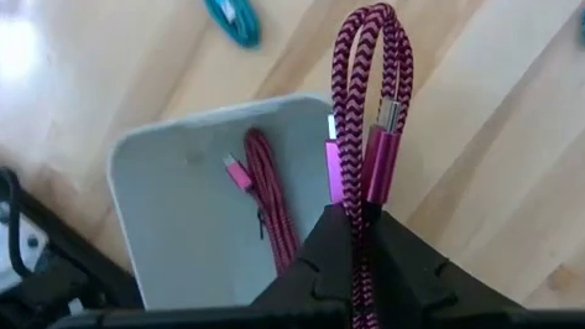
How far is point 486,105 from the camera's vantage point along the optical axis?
0.760 ft

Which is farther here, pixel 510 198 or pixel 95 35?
pixel 95 35

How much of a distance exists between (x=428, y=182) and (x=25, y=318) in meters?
0.278

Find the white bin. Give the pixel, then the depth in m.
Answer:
(196, 222), 0.271 m

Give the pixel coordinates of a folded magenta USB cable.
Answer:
[364, 116]

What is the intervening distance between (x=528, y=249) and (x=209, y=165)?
0.217 meters

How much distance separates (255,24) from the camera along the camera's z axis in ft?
0.854

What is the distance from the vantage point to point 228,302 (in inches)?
11.28

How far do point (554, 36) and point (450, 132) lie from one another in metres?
0.079

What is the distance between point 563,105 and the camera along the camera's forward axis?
0.218 metres

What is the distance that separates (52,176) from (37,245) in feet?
0.184

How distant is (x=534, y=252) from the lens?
23.9 centimetres

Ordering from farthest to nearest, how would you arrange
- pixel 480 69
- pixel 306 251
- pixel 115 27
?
pixel 115 27, pixel 480 69, pixel 306 251

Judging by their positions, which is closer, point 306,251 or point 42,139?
point 306,251

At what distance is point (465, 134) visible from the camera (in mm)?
239

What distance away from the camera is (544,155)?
227 millimetres

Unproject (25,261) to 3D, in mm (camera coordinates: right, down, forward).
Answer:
(-208, 76, 333)

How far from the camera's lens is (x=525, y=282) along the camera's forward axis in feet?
0.803

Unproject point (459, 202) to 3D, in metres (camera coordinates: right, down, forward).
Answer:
(0.107, 0.024, 0.248)
